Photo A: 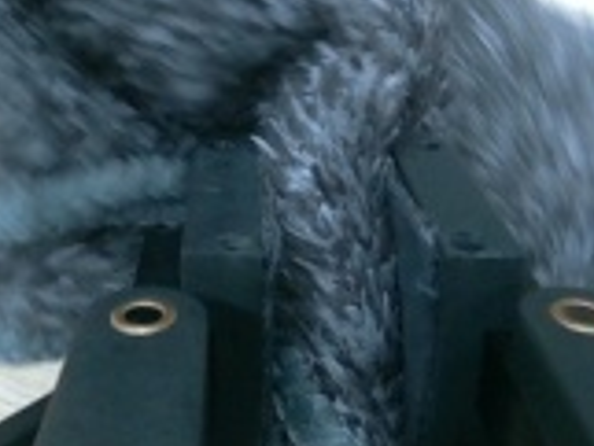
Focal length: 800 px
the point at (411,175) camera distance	9 centimetres.
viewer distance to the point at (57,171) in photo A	8 centimetres.
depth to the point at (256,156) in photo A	9 centimetres.
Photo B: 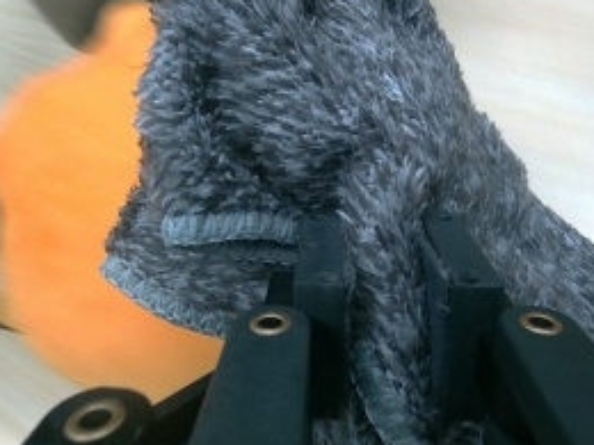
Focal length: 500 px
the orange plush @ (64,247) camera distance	16 centimetres.
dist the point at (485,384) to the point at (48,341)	13 centimetres.
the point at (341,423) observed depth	8 centimetres.
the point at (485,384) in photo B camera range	7 centimetres.
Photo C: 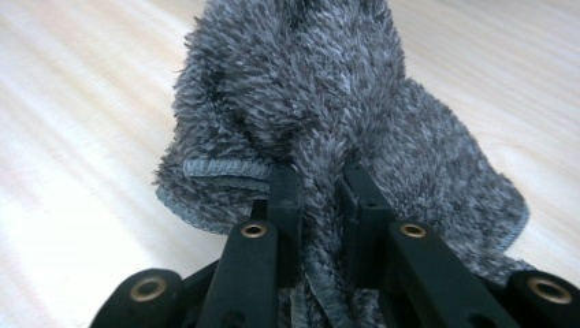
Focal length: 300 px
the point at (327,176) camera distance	9 centimetres.
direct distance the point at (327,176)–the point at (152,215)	10 centimetres.
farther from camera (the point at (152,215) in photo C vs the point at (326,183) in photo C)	The point at (152,215) in photo C.
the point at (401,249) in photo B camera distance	9 centimetres.
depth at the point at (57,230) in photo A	8 centimetres.
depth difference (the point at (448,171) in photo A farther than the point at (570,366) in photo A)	2 centimetres.
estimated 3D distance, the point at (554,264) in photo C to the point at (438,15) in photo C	18 centimetres.
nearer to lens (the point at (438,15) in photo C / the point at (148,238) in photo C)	The point at (148,238) in photo C.
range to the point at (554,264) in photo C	15 centimetres.
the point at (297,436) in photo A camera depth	8 centimetres.
